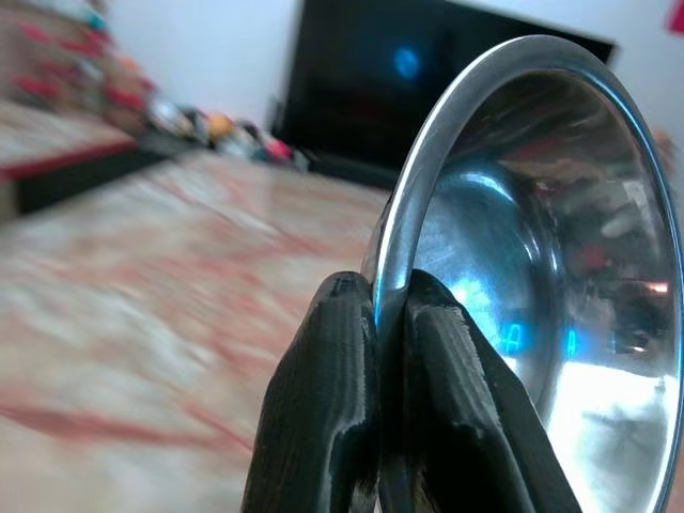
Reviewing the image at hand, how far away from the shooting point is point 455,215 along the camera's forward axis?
14.6 cm

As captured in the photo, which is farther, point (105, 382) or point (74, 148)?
point (74, 148)

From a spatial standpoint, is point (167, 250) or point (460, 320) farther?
point (167, 250)

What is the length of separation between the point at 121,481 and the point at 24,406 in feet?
0.268

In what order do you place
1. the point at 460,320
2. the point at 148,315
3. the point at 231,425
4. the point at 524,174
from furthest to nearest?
the point at 148,315 > the point at 231,425 > the point at 524,174 > the point at 460,320

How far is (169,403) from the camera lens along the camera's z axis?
0.279 m

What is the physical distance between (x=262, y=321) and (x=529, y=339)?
264 mm

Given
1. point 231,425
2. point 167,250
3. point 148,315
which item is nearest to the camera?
point 231,425

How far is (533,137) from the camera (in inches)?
5.90

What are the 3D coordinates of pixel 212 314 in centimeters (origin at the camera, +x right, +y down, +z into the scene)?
(-11.9, 5.1, 38.2)

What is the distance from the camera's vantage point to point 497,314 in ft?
0.536

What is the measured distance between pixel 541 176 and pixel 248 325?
28.3 centimetres

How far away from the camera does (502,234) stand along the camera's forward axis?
6.43 inches

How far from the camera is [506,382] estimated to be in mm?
63

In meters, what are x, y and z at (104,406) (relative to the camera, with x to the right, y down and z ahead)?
(-0.149, 0.092, 0.265)

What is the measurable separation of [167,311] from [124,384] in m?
0.093

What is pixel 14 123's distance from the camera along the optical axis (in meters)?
0.872

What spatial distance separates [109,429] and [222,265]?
0.794 feet

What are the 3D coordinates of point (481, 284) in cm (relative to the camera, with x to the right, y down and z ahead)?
(4.8, 1.0, 15.7)

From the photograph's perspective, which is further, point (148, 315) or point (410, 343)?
point (148, 315)

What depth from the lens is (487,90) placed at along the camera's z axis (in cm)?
9.9

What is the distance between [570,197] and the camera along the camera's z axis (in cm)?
17.2

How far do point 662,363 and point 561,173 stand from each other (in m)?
0.088
